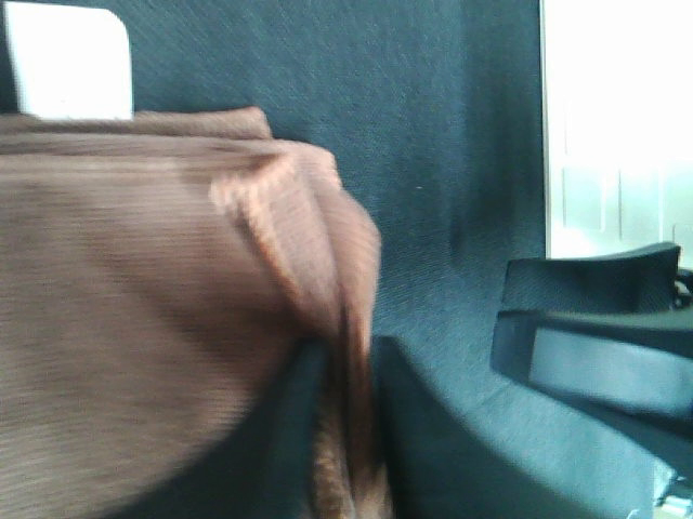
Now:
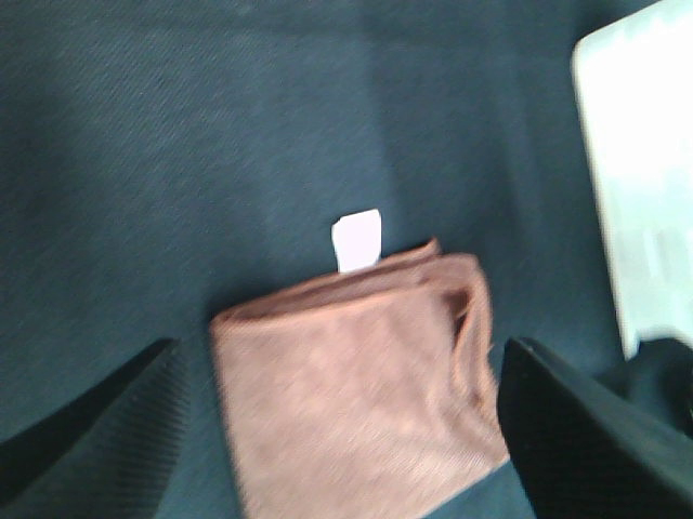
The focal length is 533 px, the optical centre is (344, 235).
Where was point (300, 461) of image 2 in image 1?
out of view
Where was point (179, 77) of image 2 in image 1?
out of view
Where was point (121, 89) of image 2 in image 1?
out of view
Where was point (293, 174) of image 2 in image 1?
out of view
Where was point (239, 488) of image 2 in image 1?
out of view
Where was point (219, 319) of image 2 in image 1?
out of view
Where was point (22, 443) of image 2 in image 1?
on the gripper
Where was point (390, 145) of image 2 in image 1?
out of view
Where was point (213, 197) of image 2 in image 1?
out of view
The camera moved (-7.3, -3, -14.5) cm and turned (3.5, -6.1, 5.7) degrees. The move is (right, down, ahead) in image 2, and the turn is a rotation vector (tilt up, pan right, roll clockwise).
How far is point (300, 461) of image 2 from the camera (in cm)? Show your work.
Match in image 1: out of view, so can't triangulate
Depth ≈ 26.6 cm
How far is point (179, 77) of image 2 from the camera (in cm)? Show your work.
Match in image 1: out of view, so can't triangulate
Depth ≈ 24.2 cm
